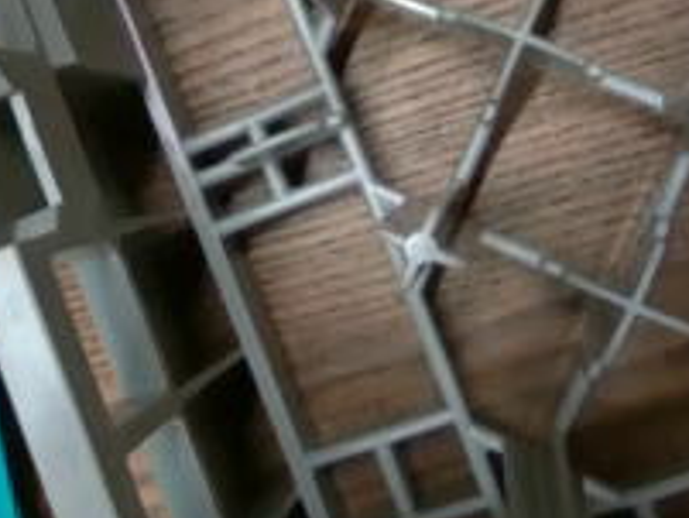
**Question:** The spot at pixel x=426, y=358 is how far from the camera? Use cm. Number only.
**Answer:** 25.0

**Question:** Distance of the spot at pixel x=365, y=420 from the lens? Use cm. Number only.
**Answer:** 25.3

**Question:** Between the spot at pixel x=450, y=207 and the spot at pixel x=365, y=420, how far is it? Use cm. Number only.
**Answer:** 5.1

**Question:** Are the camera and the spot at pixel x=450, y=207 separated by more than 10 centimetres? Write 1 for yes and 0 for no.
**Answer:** 1

